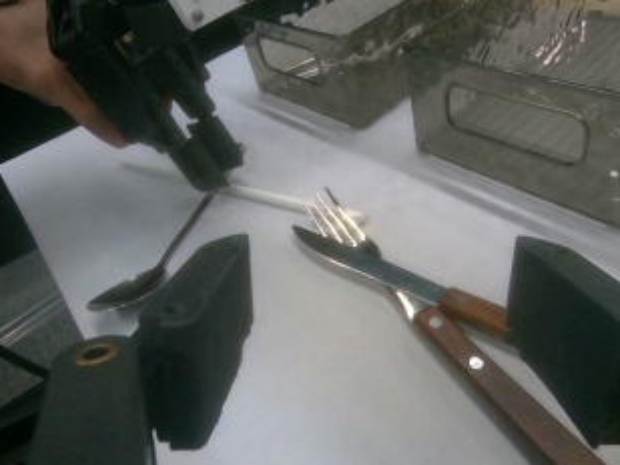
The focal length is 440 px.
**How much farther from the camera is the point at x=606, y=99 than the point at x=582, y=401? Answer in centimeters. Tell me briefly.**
10.9 centimetres, approximately.

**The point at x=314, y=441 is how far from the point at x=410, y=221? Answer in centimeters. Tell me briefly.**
Close to 13.8 centimetres.

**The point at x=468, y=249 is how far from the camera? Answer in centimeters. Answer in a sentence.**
It's about 23.8 centimetres away.

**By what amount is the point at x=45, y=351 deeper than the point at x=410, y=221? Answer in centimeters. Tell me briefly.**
Around 88.1 centimetres deeper.

